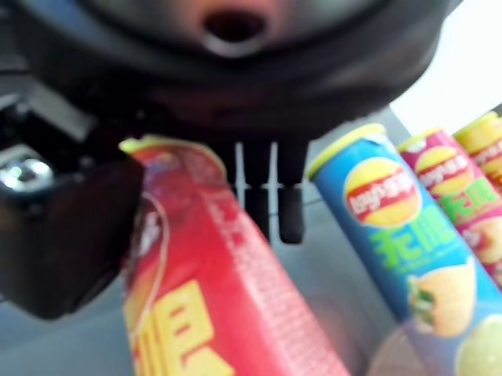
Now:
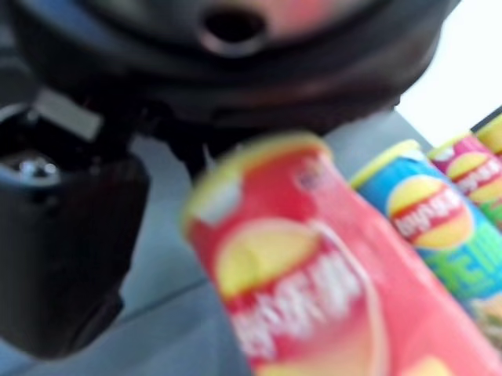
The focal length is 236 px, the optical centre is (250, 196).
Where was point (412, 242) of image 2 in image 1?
[362, 220]
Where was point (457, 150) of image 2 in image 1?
[429, 142]
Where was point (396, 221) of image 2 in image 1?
[351, 199]
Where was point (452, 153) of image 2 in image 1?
[424, 145]
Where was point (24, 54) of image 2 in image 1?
on the gripper
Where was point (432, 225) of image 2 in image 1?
[381, 205]
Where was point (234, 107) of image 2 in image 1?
on the gripper
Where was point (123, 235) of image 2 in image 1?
on the gripper
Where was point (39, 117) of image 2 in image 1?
on the gripper
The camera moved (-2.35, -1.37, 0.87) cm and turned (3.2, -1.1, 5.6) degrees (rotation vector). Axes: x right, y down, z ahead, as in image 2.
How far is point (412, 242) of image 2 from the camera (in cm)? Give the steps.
Match in image 1: (362, 220)
Lens distortion: small
Without the rotation = (362, 220) rotated by (-3.2, 1.1, -5.6) degrees = (371, 222)
Parallax in x = 371 - 412 = -41 px
Pixels from centre = 371 - 250 = 121 px
Depth = (focal length * move right - pixels from centre * move ahead) / parallax = (236 * (-2.35) - 121 * 0.87) / (-41) = (-554.6 - 105.27) / (-41) = -659.87 / (-41) = 16.1 cm
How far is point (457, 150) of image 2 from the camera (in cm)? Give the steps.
Match in image 1: (429, 142)
Lens distortion: small
Without the rotation = (429, 142) rotated by (-3.2, 1.1, -5.6) degrees = (428, 138)
Parallax in x = 428 - 457 = -29 px
Pixels from centre = 428 - 250 = 178 px
Depth = (focal length * move right - pixels from centre * move ahead) / parallax = (236 * (-2.35) - 178 * 0.87) / (-29) = (-554.6 - 154.86) / (-29) = -709.46 / (-29) = 24.5 cm
